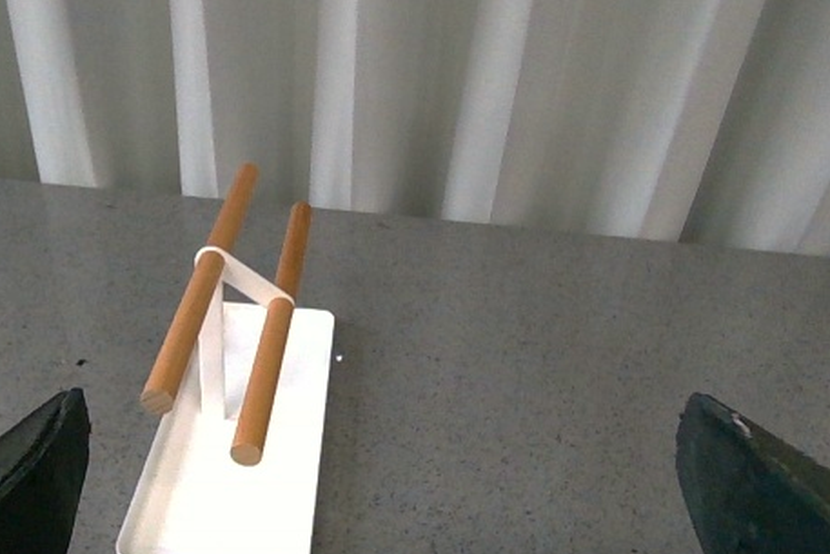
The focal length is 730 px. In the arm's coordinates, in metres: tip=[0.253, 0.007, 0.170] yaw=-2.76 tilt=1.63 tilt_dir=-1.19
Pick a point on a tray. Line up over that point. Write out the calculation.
Tray: pixel (184, 529)
Where the gripper would land: below the image
Gap right in the image ≈ -0.072 m
Gap up in the image ≈ 0.218 m
Image right, in the arm's axes = (cos(yaw), sin(yaw)) = (cos(-2.76), sin(-2.76)) = (-0.928, -0.372)
Image up, in the arm's axes = (-sin(yaw), cos(yaw)) = (0.372, -0.928)
Move = gap right · image right + gap up · image up = -0.072 · (-0.928, -0.372) + 0.218 · (0.372, -0.928) = (0.148, -0.176) m
Goal = tip + move = (0.253, 0.007) + (0.148, -0.176) = (0.401, -0.169) m
Distance to move = √(0.148² + (-0.176)²) = 0.230 m
Lined up to begin with (within 0.02 m)? 0.230 ≥ 0.02, so no
